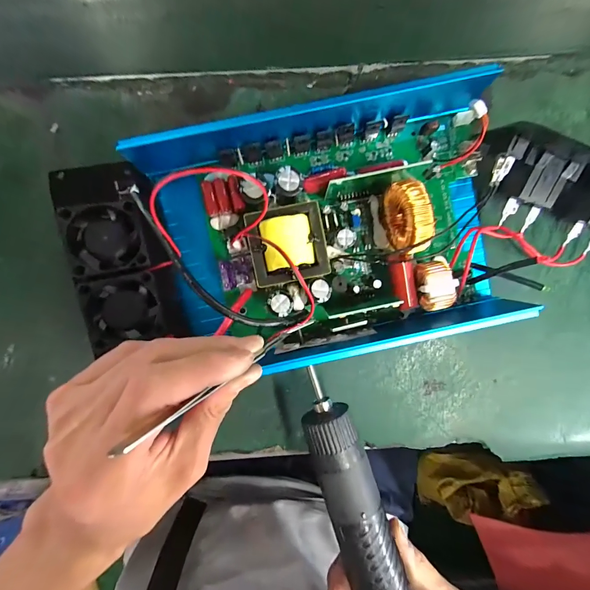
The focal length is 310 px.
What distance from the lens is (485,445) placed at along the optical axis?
0.804 ft

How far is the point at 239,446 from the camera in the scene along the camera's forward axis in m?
0.238

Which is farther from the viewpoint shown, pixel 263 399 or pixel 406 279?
pixel 263 399

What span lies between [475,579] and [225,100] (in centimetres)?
127.6

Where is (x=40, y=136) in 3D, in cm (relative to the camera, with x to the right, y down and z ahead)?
(-17.8, -11.1, 22.0)

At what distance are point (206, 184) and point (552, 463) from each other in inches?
39.77

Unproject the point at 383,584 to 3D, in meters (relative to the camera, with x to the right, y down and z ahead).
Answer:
(0.052, 0.171, 0.185)

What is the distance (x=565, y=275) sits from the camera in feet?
0.773

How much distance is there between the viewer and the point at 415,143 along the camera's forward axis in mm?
209

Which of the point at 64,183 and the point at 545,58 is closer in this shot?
the point at 64,183

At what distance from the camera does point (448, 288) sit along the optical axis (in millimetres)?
185

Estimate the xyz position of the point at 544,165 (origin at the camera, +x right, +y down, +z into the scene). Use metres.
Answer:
(0.154, -0.080, 0.194)

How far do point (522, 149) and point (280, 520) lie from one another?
0.384 m

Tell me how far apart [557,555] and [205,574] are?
90.2 cm

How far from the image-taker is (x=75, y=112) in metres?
0.216

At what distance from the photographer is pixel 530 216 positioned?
0.706ft

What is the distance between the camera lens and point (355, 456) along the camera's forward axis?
0.191m

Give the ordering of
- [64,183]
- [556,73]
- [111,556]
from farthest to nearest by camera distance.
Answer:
1. [556,73]
2. [64,183]
3. [111,556]

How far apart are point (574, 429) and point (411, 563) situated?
6.40 inches

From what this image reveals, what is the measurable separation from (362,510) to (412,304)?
127 millimetres

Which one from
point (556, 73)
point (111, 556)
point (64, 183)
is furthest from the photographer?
point (556, 73)

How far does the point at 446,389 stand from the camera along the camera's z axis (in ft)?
0.787

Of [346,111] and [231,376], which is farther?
[346,111]
